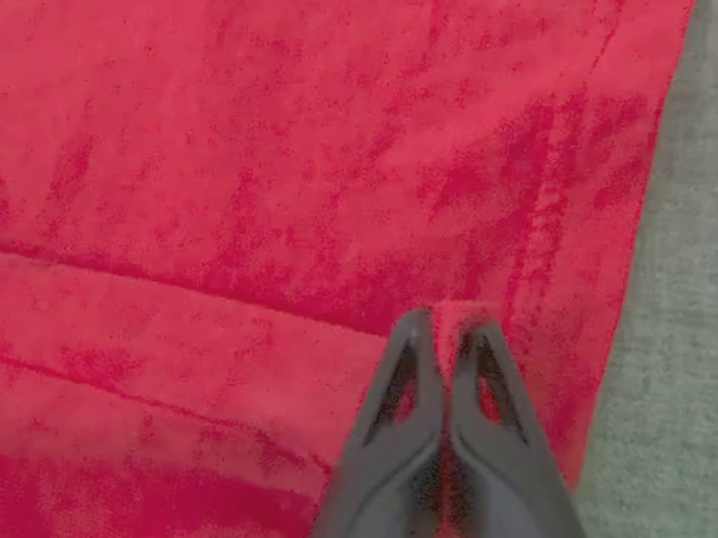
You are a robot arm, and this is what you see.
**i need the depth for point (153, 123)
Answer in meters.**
roughly 0.13 meters

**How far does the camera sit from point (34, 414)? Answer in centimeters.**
roughly 12 centimeters

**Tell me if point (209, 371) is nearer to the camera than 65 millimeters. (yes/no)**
no

